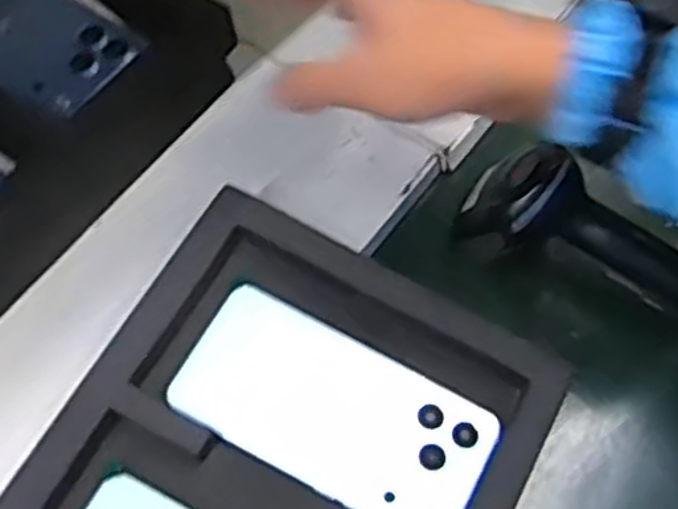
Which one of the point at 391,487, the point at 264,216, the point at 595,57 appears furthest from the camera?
the point at 264,216

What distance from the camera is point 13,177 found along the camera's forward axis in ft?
1.580

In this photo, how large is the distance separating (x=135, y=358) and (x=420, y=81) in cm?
19.9

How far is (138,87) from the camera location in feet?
1.691

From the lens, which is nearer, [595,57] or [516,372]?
[595,57]

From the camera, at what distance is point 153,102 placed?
521mm

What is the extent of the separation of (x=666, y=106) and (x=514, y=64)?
0.067m

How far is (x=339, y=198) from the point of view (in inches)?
20.16

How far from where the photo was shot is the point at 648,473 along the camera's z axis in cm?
43.3

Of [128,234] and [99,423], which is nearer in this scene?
[99,423]

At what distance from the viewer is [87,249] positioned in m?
0.512

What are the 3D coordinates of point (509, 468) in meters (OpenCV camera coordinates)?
(0.088, 0.111, 0.420)

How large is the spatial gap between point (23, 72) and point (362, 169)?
0.683 feet

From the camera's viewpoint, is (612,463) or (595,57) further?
(612,463)

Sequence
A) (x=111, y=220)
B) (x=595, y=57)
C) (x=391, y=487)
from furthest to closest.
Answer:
(x=111, y=220)
(x=391, y=487)
(x=595, y=57)

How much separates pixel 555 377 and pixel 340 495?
0.417 ft

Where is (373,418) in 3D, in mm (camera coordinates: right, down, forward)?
(19, 86, 437)

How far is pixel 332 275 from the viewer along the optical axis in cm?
44.8

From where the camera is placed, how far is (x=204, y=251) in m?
0.455

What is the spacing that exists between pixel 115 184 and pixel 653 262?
0.320 metres

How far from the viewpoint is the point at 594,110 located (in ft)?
1.123

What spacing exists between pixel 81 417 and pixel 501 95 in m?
0.252

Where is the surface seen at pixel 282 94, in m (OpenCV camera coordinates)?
(-0.026, -0.076, 0.396)
